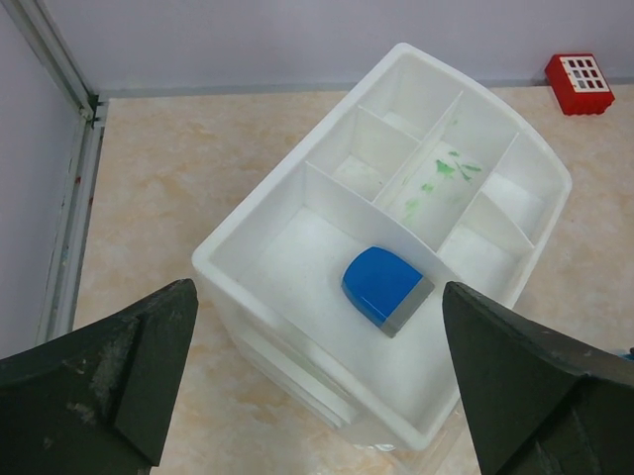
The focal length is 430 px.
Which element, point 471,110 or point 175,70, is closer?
point 471,110

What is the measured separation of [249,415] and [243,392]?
0.079ft

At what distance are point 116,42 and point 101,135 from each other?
130mm

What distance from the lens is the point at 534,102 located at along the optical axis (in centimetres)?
66.7

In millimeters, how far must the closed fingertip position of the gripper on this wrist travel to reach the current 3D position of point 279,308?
145

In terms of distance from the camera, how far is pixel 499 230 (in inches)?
12.04

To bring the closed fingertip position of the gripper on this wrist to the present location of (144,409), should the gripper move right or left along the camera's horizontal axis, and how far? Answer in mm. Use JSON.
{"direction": "left", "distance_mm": 43}

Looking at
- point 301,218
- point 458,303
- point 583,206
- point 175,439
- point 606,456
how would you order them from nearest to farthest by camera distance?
point 606,456, point 458,303, point 301,218, point 175,439, point 583,206

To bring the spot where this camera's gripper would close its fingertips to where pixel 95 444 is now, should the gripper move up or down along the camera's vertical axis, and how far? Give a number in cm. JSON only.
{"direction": "down", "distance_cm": 2.2}

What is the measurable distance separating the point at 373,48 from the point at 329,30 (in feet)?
0.249

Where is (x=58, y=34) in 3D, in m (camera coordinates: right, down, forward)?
(-0.341, -0.269, 0.558)

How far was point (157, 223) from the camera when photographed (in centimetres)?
54.2

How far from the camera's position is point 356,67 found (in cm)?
66.2

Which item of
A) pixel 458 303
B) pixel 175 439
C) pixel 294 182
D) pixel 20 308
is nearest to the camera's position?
pixel 458 303

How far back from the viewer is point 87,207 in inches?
22.30

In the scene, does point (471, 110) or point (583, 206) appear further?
point (583, 206)

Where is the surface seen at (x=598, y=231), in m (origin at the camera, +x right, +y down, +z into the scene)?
(0.378, -0.009, 0.569)

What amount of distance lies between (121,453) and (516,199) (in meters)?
0.325

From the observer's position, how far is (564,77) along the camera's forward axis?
0.656 meters

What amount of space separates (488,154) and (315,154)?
0.483 feet

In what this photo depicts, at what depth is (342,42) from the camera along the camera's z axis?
24.37 inches

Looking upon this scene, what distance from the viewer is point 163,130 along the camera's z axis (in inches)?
23.94

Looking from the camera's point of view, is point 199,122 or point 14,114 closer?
point 14,114

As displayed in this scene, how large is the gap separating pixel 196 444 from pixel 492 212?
1.188 feet

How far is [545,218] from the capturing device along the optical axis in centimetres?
31.5

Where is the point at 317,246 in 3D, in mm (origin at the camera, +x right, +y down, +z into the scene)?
(0, 7, 311)

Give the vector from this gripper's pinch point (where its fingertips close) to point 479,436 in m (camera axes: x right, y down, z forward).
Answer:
(0.044, 0.034, -0.035)
